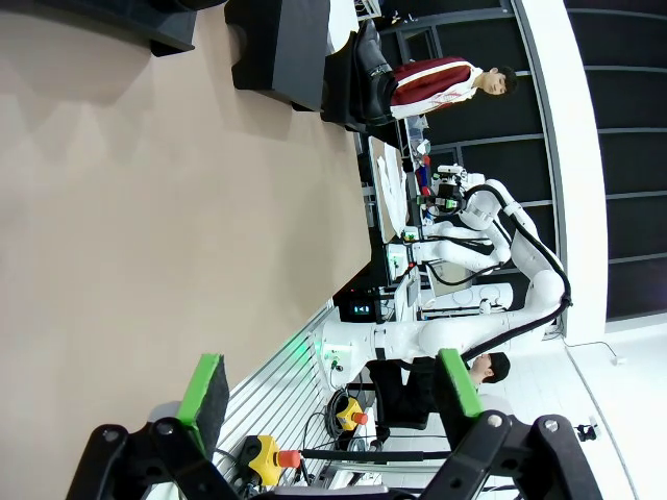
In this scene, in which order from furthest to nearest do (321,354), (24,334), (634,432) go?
(634,432), (321,354), (24,334)

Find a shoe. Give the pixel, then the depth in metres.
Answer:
(365, 63), 0.913 metres

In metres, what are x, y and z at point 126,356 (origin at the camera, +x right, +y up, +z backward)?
(-0.186, -0.091, -0.298)

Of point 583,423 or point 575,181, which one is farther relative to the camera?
point 575,181

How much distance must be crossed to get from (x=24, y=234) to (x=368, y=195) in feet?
6.322

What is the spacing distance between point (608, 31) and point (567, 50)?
2.299 ft

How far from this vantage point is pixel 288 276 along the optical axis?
63.8 centimetres

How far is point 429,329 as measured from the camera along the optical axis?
3.233 ft

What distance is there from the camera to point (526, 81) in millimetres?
4207

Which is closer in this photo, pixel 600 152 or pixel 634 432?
pixel 634 432

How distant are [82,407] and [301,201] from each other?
55.2 centimetres

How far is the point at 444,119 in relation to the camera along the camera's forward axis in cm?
482.1

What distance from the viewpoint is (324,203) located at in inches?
33.60

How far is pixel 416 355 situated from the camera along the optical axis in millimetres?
999

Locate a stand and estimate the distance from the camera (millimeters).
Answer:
(282, 47), 506 millimeters

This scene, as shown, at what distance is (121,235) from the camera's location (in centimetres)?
31.0

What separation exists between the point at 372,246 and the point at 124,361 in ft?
6.199

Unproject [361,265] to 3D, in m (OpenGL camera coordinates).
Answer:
(0.083, -0.026, -1.089)

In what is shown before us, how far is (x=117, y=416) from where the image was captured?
0.274 m
